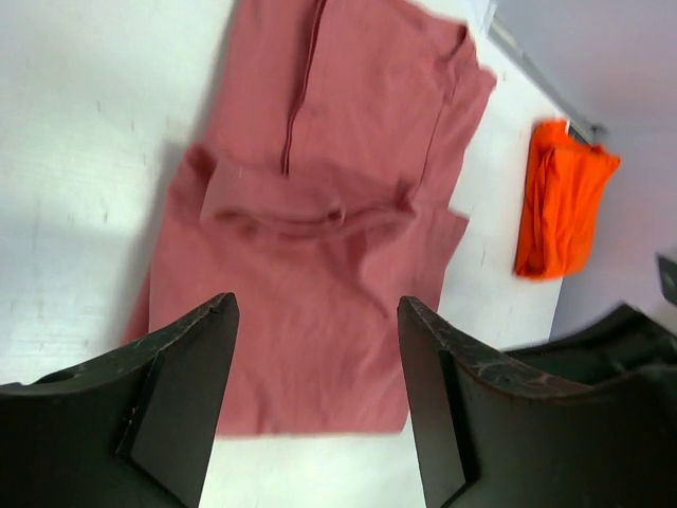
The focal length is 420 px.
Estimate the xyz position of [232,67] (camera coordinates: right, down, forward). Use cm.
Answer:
(-6.2, -12.0, 26.0)

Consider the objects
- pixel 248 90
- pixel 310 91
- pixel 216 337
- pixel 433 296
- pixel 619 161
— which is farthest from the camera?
pixel 619 161

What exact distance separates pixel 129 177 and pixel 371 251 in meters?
0.178

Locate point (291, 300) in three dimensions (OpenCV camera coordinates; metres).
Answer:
(-0.030, 0.032, 0.319)

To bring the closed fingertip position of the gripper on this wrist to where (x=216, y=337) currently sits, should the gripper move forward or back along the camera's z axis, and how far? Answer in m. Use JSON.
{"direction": "back", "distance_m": 0.023}

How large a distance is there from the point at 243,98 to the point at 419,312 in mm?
207

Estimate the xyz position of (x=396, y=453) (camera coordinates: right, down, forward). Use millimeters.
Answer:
(73, 219, 462)

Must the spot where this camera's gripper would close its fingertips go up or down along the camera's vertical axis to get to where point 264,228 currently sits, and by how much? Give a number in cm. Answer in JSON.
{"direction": "up", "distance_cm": 3.8}

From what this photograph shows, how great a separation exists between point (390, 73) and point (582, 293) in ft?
1.883

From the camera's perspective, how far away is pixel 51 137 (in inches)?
8.29

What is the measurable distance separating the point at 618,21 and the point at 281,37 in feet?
1.193

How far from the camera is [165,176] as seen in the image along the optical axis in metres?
0.251

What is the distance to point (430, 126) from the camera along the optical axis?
38.6 cm

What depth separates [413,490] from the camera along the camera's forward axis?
500 millimetres

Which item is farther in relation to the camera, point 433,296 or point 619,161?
point 619,161

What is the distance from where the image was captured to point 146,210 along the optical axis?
0.812 feet

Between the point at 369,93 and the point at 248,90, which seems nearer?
the point at 248,90

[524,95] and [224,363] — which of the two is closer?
[224,363]

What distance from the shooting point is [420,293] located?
41.3 cm

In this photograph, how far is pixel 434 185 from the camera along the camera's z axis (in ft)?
1.314

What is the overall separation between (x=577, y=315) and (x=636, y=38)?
17.61 inches

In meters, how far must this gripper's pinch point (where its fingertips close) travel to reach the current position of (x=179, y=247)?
0.144

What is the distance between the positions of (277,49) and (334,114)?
62mm

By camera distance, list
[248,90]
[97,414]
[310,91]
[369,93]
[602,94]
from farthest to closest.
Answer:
[602,94] > [369,93] > [310,91] > [248,90] > [97,414]

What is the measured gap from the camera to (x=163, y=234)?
0.807ft

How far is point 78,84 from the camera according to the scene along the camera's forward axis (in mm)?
214

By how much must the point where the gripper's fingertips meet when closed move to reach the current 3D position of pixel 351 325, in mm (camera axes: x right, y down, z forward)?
(23, 41, 206)
